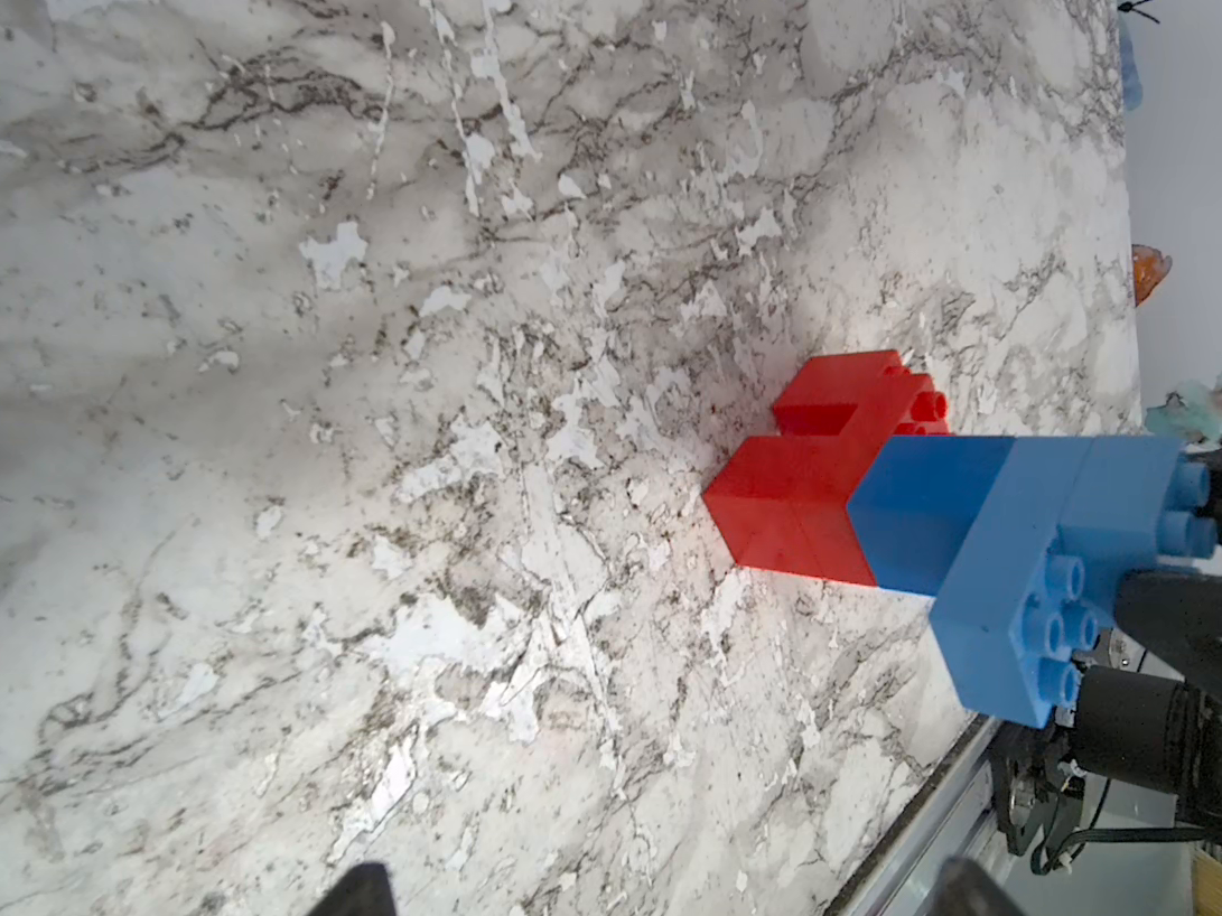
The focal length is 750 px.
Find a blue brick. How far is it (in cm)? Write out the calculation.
Position in the image: (929, 480)
Edges: (876, 581), (951, 435)
Span in pixels = √((951 − 876)² + (581 − 435)²) = 164 px
Real span ≈ 4.6 cm
Distance = focal length × real span / span in pixels = 750 × 4.6 / 164 = 21.0 cm
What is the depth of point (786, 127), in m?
0.29
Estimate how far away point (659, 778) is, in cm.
25.2
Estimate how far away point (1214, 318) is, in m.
0.66
